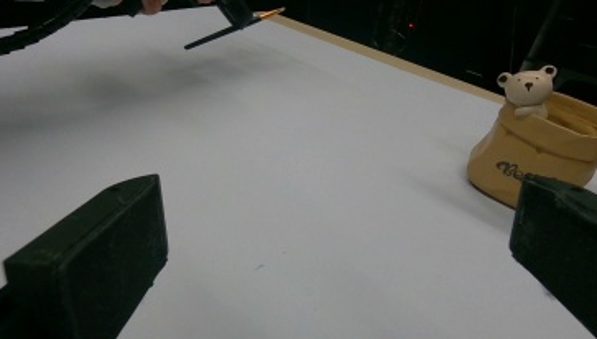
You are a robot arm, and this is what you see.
Give a pixel on a brush, and its distance along the optical axis in centimeters. It may not be in the frame, in which case answer null. -> (212, 37), 45 cm
what's the real distance the point at (87, 167) to the pot seen at (545, 145)
Roughly is fine. It may not be in the frame, in which case answer null. -> About 34 cm.
need distance the point at (252, 329) to the point at (553, 336)
Roughly is fine. -> Somewhere around 17 cm.
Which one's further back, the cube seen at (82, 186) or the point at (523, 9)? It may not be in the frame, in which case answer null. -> null
